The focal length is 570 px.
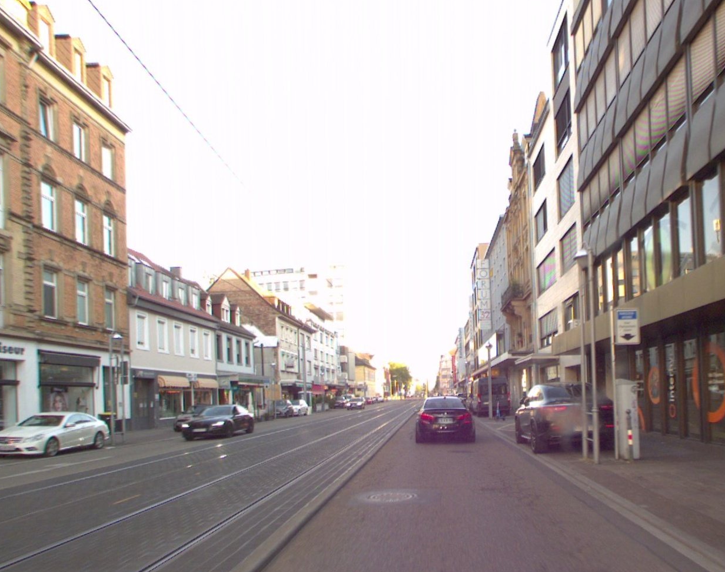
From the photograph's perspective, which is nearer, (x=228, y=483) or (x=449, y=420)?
(x=228, y=483)

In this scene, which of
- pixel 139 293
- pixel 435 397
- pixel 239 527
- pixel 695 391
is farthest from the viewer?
pixel 139 293

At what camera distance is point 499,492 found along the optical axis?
326 inches

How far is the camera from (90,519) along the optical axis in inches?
288

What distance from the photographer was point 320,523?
6563 millimetres

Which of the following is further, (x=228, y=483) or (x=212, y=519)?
(x=228, y=483)

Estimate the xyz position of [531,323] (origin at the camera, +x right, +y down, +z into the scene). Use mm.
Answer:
(11764, 2506, 38591)

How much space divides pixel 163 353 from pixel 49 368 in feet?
31.4

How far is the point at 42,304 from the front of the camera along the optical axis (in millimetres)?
26112

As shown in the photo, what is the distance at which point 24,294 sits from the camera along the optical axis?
24.9 meters

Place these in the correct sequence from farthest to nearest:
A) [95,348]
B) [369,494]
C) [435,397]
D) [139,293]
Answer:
[139,293]
[95,348]
[435,397]
[369,494]

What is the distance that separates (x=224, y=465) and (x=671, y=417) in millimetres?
12094

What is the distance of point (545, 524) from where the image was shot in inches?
242

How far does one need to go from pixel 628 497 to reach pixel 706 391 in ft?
24.3

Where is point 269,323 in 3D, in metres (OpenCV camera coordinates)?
(-9.66, 4.18, 62.93)

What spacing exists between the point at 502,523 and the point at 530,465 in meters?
5.44

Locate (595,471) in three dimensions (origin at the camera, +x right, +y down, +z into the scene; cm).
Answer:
(431, 335, 970)

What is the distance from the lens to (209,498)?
840 cm

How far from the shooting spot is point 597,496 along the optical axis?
25.0 ft

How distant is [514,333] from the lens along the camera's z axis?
4624 cm

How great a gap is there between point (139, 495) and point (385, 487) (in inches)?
152

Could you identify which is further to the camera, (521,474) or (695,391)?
(695,391)

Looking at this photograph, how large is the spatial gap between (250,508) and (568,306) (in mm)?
23200
